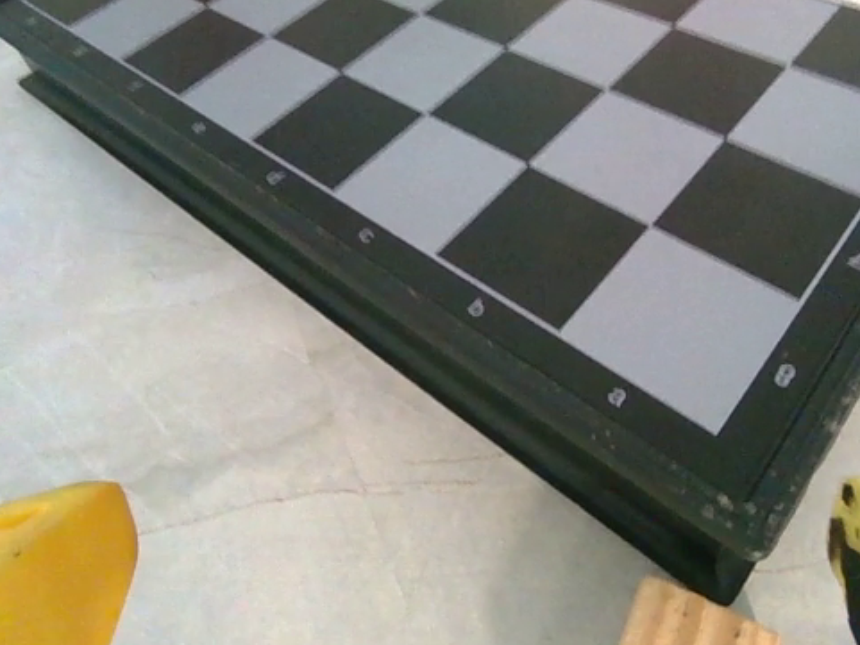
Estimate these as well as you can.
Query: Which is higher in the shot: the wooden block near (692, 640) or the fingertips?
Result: In the shot, the fingertips appear higher than the wooden block near (692, 640).
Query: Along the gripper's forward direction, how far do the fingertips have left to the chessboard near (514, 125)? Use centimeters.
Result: The approach depth from the fingertips to the chessboard near (514, 125) is about 13.9 cm.
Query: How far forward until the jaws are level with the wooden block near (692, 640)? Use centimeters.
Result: Along the gripper's pointing direction, the wooden block near (692, 640) lies ahead of the fingertips by 2.7 cm.
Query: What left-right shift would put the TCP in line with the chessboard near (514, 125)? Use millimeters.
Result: Measured left/right from the fingertips, the chessboard near (514, 125) sits 11 mm right.
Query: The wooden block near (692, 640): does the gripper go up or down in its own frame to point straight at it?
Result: In the gripper's frame, the vertical direction toward the wooden block near (692, 640) is down.
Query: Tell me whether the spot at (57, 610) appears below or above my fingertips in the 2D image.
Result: The spot at (57, 610) appears below the fingertips in the 2D image.
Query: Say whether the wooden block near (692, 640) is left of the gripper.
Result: nope
